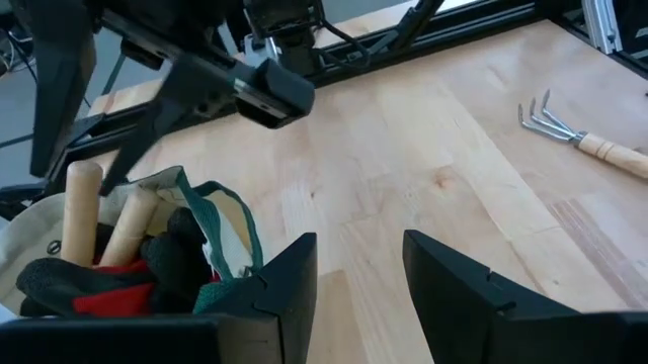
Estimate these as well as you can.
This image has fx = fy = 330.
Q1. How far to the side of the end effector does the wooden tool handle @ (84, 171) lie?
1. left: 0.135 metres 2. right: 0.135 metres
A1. 1

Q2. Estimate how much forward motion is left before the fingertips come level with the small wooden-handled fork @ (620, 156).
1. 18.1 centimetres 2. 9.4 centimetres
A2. 1

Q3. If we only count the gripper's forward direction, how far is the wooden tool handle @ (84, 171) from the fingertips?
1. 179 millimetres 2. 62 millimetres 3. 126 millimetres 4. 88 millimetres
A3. 2

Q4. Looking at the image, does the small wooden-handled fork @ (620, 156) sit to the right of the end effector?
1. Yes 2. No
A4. 1

